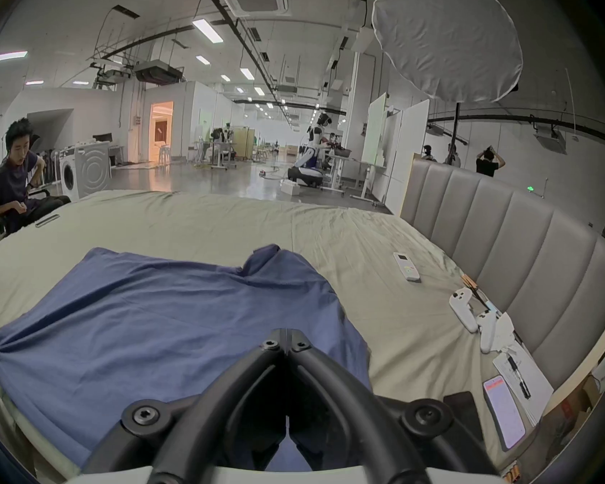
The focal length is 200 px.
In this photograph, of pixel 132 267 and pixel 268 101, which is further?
pixel 268 101

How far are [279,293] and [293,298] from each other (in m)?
0.03

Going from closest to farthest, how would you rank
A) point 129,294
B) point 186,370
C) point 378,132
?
point 186,370
point 129,294
point 378,132

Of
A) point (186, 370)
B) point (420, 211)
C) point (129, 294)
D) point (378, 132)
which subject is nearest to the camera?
point (186, 370)

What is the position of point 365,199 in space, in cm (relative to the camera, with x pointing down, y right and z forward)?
(-81.0, 122.1, 377.9)

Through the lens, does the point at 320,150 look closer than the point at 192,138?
Yes

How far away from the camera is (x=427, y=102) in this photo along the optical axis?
1906mm

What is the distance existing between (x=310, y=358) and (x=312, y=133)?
13.580ft

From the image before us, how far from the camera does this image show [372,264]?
1.859 feet

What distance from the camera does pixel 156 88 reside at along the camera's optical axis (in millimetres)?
4552

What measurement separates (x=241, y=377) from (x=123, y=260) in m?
0.52

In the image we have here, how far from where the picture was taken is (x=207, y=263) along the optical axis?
17.64 inches

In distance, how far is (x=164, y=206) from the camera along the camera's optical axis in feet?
2.42

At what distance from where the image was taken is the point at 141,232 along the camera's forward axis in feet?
1.69

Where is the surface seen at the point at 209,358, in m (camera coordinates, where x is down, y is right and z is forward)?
(0.168, -0.130, 0.242)

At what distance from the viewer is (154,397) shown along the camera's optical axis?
0.16 metres

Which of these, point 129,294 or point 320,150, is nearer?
point 129,294

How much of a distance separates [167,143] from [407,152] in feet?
23.68

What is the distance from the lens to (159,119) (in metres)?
5.17

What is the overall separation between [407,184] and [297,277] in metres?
0.92

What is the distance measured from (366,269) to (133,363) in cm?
54.7

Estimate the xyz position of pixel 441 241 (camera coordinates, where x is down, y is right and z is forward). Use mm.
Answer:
(-3, 575, 727)

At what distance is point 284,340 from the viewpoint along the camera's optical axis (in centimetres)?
9.2
